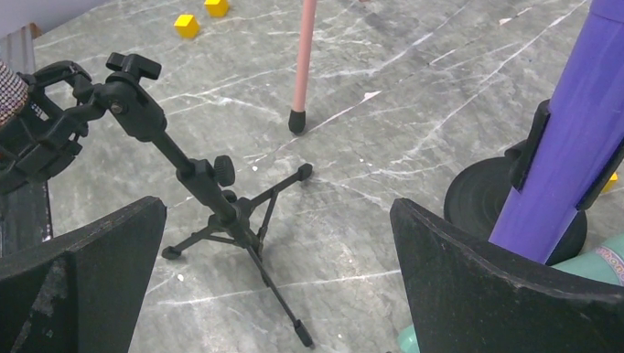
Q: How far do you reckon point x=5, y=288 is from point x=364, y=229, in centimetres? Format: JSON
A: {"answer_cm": 34.8}
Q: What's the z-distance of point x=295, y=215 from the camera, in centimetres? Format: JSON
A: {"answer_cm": 41.9}
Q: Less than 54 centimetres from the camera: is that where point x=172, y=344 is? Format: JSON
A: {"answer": true}
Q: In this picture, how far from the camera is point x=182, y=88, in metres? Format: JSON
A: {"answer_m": 0.550}
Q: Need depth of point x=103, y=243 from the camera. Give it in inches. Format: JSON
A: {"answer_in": 4.0}
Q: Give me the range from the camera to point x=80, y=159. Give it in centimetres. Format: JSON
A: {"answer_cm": 52.1}
